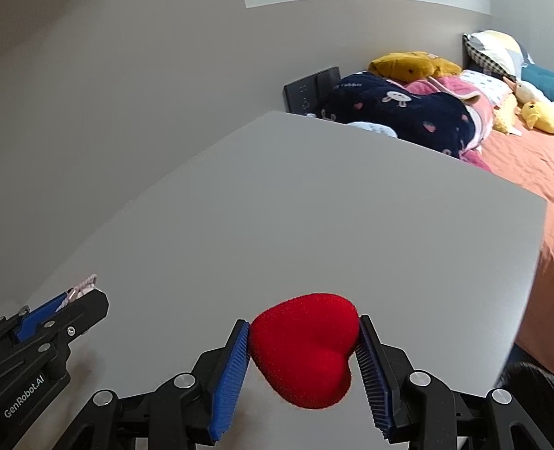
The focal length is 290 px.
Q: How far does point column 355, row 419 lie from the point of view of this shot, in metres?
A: From where the picture was taken, point column 355, row 419 is about 0.145 m away.
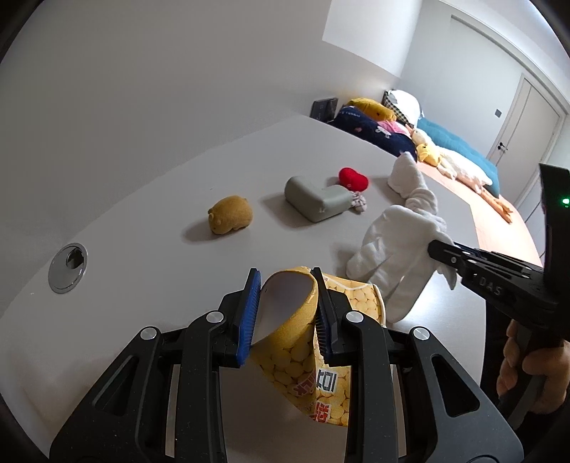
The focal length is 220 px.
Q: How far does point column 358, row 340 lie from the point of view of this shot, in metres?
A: From where the picture was taken, point column 358, row 340 is about 0.067 m away.
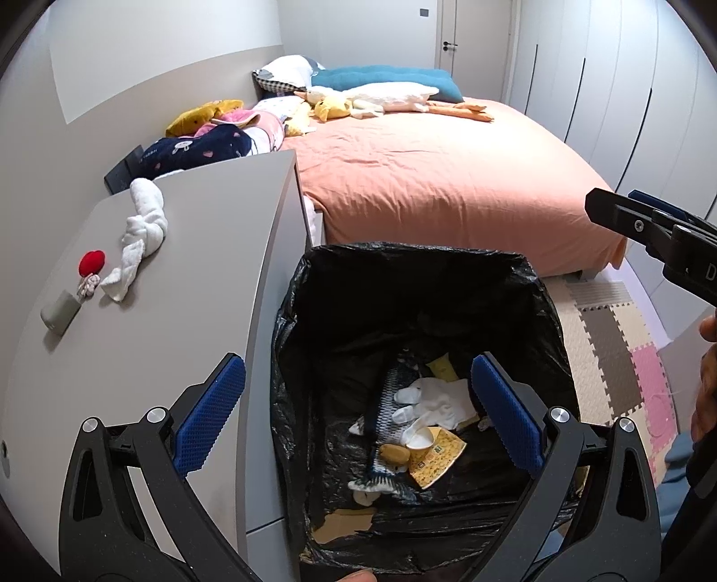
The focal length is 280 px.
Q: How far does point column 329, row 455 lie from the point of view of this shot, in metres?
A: From where the picture was taken, point column 329, row 455 is about 0.375 m away.
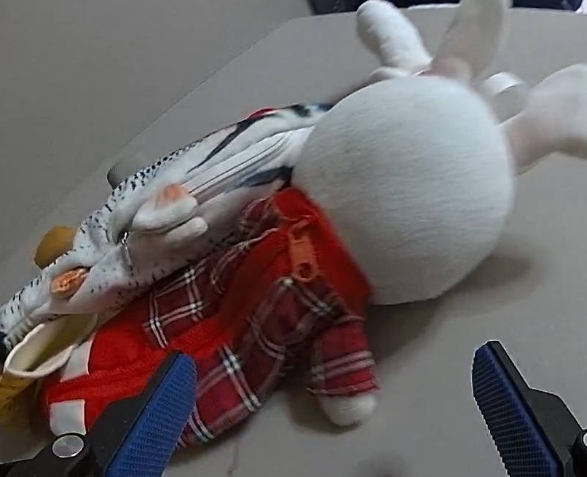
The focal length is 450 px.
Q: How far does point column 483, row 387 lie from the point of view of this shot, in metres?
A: From where the picture was taken, point column 483, row 387 is about 0.102 m away.
